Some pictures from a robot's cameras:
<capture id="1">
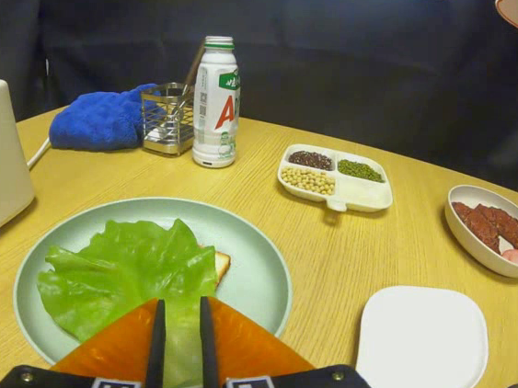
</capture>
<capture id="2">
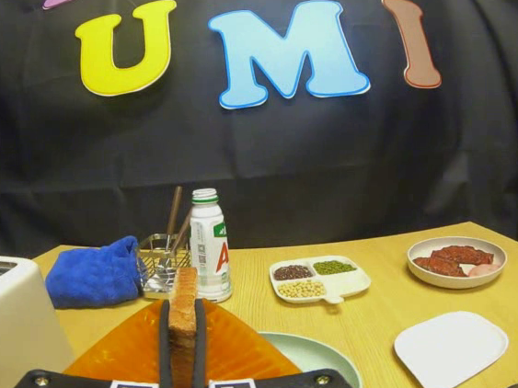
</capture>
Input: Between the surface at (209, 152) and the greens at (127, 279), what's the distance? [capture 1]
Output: 281 millimeters or so.
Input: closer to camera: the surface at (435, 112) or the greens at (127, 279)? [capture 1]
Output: The closer one is the greens at (127, 279).
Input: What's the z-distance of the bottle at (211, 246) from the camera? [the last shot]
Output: I'd estimate 441 millimeters.
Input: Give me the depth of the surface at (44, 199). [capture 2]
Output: 726 millimeters.
